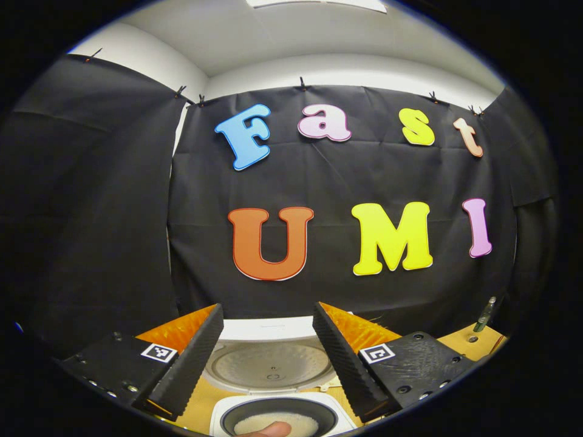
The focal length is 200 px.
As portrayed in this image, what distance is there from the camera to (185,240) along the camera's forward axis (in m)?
0.660

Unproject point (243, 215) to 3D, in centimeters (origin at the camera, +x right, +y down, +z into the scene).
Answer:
(-17.3, -1.2, 68.9)

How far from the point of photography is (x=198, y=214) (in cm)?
68.1

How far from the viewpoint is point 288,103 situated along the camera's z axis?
0.735 m

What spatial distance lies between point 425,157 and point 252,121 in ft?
2.542

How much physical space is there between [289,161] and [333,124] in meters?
0.268

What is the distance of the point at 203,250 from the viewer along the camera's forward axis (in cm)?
65.9

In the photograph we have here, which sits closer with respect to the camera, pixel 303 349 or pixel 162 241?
pixel 303 349

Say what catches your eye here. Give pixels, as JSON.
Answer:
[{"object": "open rice cooker", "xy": [277, 413]}]

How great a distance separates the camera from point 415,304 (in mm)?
577

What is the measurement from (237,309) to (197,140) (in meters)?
0.830

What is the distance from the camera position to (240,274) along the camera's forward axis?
0.655 meters

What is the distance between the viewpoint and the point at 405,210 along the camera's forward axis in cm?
65.3

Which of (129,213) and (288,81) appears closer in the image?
(129,213)

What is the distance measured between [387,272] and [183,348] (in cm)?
71.5

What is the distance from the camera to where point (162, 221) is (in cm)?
62.2

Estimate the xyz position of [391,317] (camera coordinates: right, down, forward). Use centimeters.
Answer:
(39.8, 42.8, 58.6)

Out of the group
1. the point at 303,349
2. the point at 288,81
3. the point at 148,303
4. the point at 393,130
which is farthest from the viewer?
the point at 288,81
